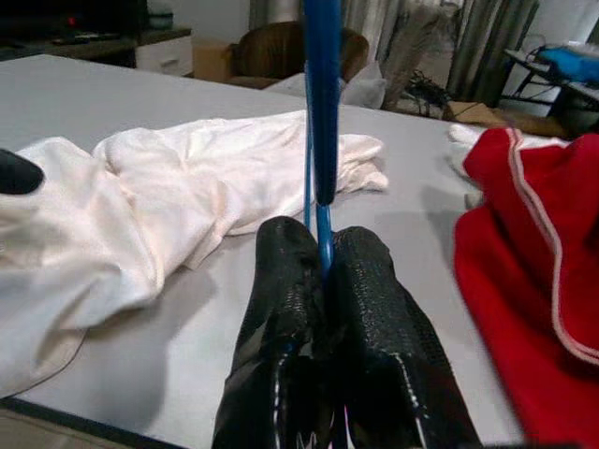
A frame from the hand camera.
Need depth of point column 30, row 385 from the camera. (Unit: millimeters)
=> about 188 millimeters
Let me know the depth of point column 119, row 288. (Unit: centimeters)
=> about 23.4 centimeters
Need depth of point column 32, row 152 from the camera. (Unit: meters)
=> about 0.281 meters
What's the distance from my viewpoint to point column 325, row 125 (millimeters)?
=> about 67 millimeters
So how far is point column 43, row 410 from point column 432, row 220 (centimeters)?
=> about 37.7 centimeters
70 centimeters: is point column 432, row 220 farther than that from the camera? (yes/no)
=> no
